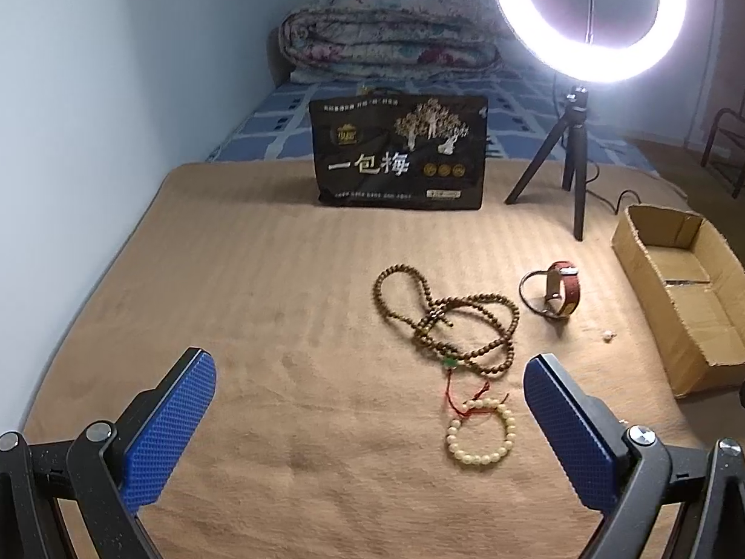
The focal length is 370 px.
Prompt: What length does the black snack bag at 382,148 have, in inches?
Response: about 9.1 inches

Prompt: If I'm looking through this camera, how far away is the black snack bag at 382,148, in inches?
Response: about 19.4 inches

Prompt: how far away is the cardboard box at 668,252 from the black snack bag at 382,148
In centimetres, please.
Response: about 44.6 centimetres

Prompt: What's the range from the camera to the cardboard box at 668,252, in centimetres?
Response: about 40.9 centimetres

